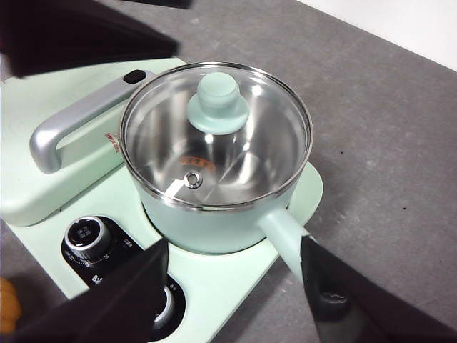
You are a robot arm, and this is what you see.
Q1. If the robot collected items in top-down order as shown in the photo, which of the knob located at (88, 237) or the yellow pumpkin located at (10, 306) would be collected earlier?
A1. The knob

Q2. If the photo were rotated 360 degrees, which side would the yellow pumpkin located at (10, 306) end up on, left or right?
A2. Left

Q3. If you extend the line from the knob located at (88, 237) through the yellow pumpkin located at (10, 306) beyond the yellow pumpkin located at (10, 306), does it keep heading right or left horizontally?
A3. Left

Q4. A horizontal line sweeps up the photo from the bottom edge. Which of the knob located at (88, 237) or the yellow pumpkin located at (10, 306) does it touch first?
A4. The yellow pumpkin

